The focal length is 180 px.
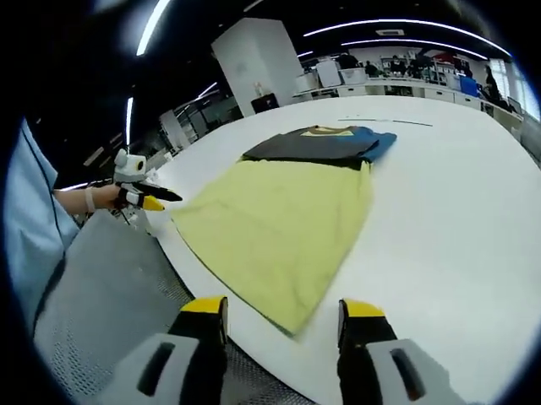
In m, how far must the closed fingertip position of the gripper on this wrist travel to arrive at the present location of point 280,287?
0.03

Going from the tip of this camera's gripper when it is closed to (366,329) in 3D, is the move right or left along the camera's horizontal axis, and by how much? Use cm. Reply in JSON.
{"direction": "right", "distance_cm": 3.0}

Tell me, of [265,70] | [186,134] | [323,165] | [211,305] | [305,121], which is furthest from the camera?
[186,134]

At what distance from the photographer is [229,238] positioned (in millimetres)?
229

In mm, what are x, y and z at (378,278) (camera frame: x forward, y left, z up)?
(123, -80, -51)

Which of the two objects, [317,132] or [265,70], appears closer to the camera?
[317,132]

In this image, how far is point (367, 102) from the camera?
0.60m

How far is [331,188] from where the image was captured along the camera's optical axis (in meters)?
0.23

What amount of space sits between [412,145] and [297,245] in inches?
11.79

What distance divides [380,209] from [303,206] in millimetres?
96

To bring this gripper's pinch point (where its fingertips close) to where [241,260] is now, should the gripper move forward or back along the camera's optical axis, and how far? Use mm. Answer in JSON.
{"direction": "forward", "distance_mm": 65}

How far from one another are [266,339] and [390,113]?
638 mm

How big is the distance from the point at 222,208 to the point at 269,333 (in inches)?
8.61

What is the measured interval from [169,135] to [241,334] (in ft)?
20.07

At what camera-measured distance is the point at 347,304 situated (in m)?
0.09

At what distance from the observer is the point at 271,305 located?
0.458 feet

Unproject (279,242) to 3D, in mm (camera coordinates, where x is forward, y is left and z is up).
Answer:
(192, 1, -29)

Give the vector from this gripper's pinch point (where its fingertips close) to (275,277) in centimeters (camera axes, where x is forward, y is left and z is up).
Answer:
(3.3, 1.5, -0.2)

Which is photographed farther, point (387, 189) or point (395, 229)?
point (387, 189)

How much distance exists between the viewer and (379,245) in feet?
0.48

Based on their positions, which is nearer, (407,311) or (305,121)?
(407,311)

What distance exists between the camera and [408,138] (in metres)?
0.28

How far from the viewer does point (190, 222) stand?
11.89 inches

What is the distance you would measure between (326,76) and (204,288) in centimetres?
262.4

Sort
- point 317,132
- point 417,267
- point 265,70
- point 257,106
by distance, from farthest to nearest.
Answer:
1. point 257,106
2. point 265,70
3. point 317,132
4. point 417,267

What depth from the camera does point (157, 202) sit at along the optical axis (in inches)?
11.68

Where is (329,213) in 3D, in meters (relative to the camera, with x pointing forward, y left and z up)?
(0.196, -0.055, 0.003)
